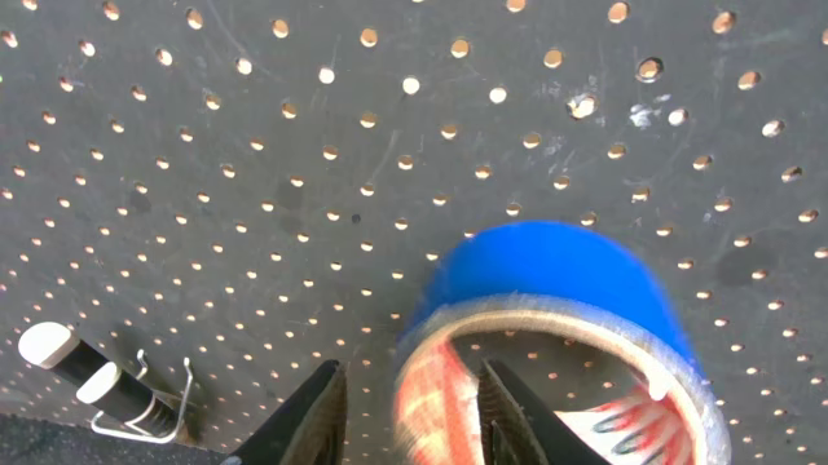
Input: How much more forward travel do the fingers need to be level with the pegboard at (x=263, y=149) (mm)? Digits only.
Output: 77
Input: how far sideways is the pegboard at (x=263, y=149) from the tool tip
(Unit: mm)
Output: 56 to the left
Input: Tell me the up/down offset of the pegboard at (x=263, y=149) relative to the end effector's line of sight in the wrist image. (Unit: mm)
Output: 29 up
